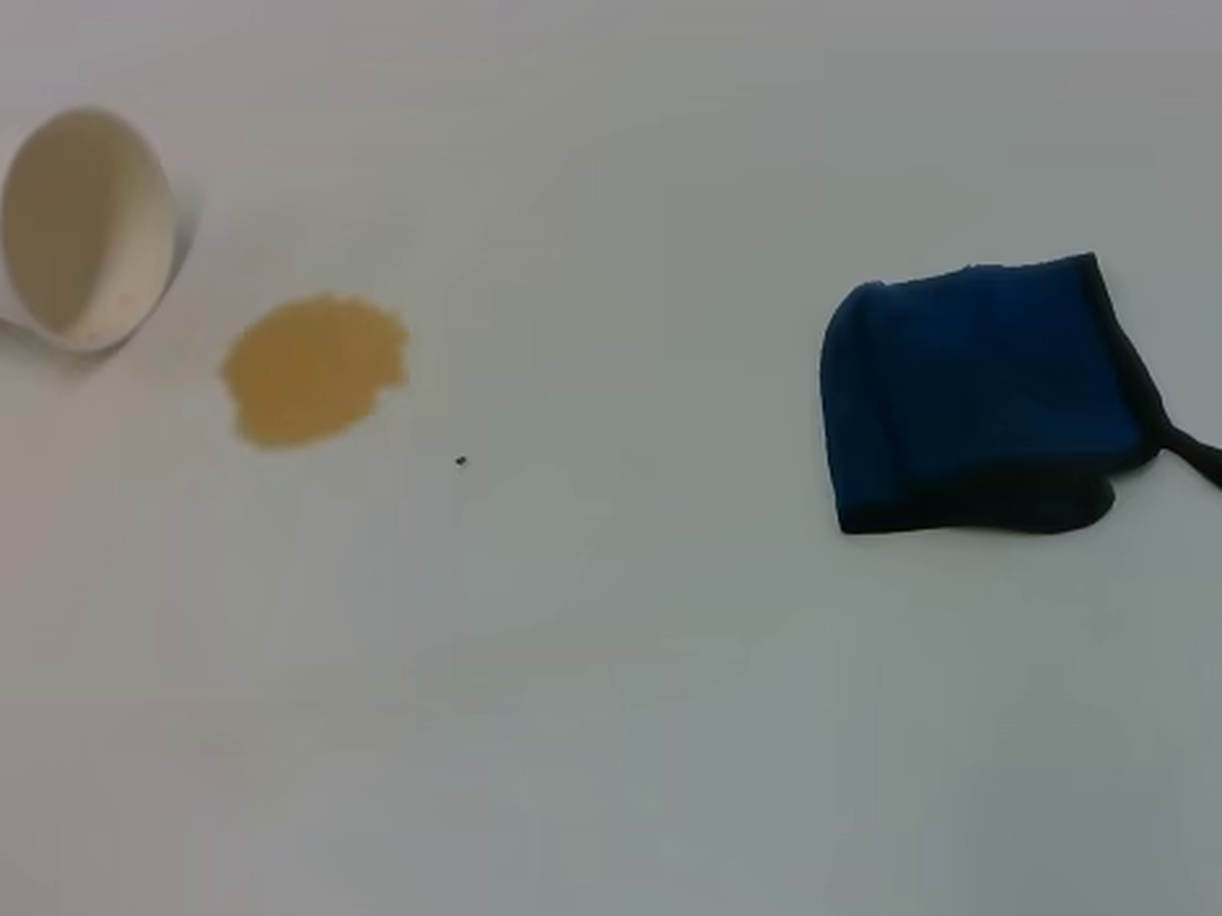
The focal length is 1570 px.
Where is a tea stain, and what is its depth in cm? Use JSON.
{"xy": [317, 372], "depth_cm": 62.2}
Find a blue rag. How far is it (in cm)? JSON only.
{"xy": [994, 398], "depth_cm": 59.6}
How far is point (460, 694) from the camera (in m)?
0.543
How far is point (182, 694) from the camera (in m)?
0.543
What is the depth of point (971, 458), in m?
0.579
